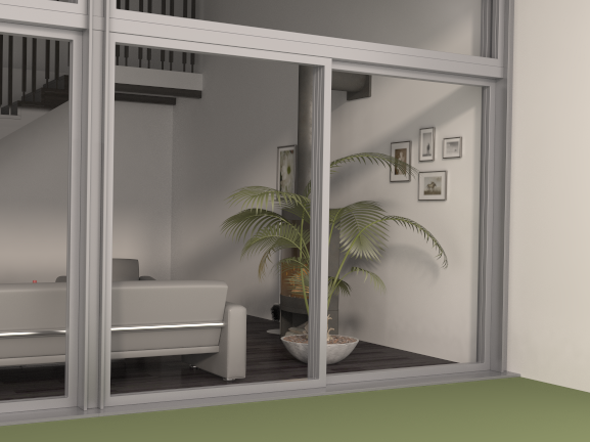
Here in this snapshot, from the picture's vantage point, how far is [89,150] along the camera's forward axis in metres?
5.19

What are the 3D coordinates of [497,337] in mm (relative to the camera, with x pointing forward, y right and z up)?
(6821, 1520, -872)

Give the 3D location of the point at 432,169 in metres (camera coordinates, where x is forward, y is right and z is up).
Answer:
(7.68, 1.16, 0.44)

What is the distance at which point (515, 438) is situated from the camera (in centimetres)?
483

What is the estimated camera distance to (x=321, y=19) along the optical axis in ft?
30.4

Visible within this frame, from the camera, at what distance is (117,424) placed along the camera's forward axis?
497 cm

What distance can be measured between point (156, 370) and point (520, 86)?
3.43m

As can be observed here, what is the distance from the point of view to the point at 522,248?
22.1 feet

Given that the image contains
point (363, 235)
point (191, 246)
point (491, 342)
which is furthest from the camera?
point (191, 246)

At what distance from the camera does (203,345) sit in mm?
6284

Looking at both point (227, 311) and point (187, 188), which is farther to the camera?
point (187, 188)

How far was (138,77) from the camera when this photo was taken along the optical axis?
11.4 m

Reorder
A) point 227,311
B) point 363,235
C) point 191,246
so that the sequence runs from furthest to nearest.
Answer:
1. point 191,246
2. point 363,235
3. point 227,311

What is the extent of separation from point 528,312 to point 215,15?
21.1 feet

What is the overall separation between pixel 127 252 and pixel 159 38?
7.26 meters

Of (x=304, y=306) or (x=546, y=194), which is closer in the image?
(x=546, y=194)

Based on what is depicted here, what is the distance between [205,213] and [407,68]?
18.8 feet

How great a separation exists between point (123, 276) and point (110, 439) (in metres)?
4.30

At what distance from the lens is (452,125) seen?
746 cm

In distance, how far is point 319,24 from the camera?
930 centimetres

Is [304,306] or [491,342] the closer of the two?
[491,342]

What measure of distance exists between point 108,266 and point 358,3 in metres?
4.44

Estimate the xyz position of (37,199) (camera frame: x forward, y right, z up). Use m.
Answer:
(11.77, -3.36, 0.29)
